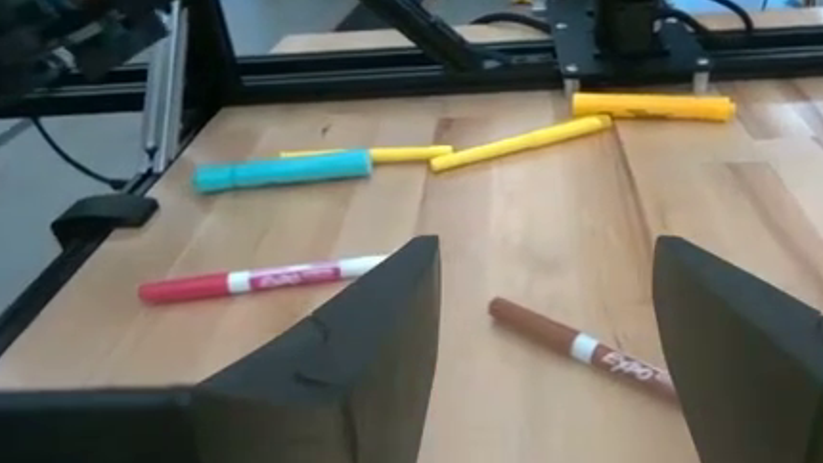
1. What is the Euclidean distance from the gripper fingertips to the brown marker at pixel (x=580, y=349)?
Looks like 18.5 centimeters.
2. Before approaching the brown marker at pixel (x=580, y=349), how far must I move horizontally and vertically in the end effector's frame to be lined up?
The gripper should go 2.8 centimeters right and 12.3 centimeters down.
